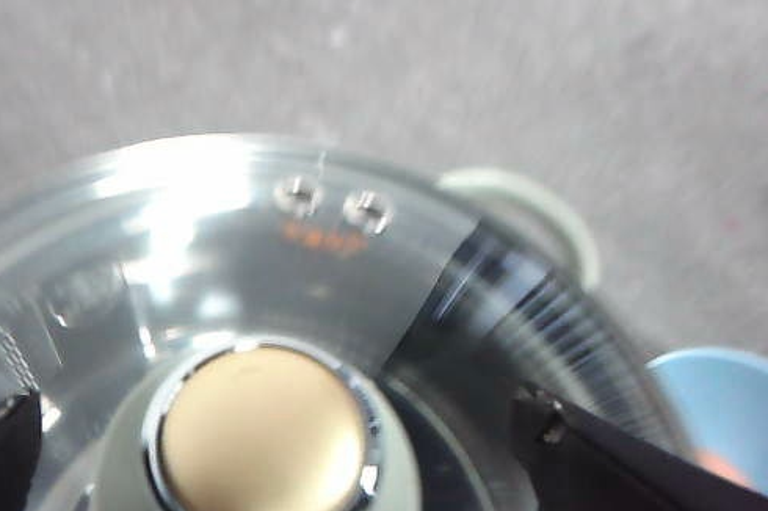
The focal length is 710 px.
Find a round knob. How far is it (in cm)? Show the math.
Pixel: (262, 434)
Edge pixels: (159, 447), (365, 447)
Span in pixels = 365 − 159 = 206 px
True span ≈ 3.9 cm
Depth = focal length × true span / span in pixels = 710 × 3.9 / 206 = 13.4 cm
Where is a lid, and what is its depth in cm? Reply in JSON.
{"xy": [165, 251], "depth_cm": 24.0}
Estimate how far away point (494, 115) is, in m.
0.444
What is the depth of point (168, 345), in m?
0.257
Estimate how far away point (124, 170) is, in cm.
23.2
